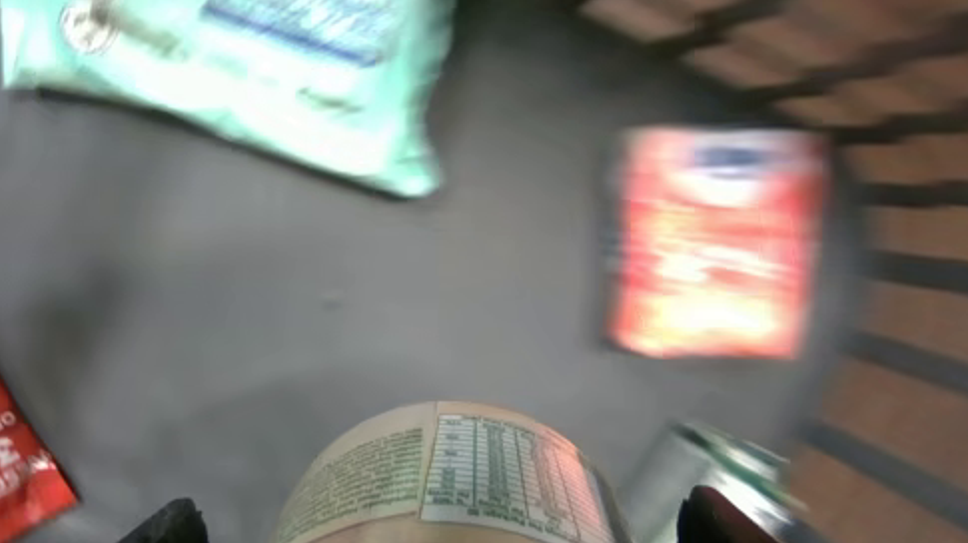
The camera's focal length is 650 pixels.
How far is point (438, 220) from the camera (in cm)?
21.8
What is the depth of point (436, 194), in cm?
21.7
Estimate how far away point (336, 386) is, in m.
0.23
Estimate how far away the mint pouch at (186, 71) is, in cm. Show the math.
Real span ≈ 12.4 cm
Edges: (2, 71), (440, 71)
Span in the image = 440 - 2 = 438 px
Depth = focal length * real span / span in the image = 650 * 12.4 / 438 = 18.4 cm
